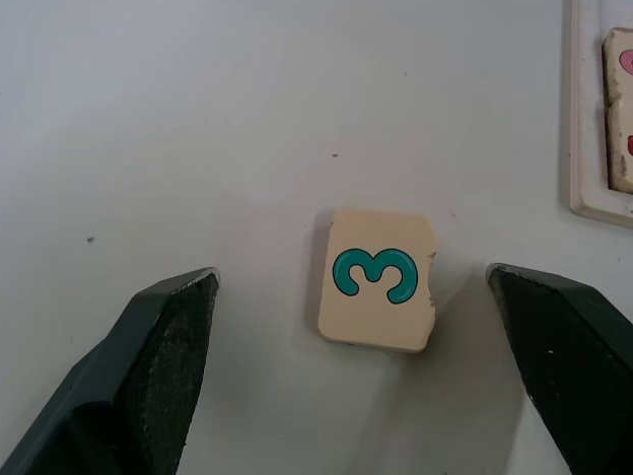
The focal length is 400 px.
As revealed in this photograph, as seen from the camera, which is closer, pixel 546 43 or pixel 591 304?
pixel 591 304

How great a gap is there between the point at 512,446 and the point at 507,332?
0.025m

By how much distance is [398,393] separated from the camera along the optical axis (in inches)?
3.51

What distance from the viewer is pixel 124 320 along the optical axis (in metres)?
0.069

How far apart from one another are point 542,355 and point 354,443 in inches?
1.67

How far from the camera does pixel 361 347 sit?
9.4cm

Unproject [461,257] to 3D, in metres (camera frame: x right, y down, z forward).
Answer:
(0.038, 0.005, 0.104)

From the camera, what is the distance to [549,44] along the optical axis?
14.3cm

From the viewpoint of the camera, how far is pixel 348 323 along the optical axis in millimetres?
95

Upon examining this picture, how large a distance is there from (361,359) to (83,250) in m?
0.078

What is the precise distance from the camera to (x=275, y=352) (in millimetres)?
93

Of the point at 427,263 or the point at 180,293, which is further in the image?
the point at 427,263

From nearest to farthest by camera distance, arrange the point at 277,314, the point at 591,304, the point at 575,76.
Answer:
1. the point at 591,304
2. the point at 277,314
3. the point at 575,76

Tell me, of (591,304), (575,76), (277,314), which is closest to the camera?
(591,304)

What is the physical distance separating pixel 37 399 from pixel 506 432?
0.103 metres

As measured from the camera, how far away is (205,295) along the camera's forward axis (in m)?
0.092

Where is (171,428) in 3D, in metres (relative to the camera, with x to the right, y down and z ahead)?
(-0.025, 0.033, 0.069)

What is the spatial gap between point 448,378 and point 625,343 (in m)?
0.038

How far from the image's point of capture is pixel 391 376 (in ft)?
0.299

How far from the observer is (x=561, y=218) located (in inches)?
4.29

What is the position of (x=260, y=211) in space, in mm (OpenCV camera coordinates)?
(-16, -7, 111)

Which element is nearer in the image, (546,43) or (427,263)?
(427,263)
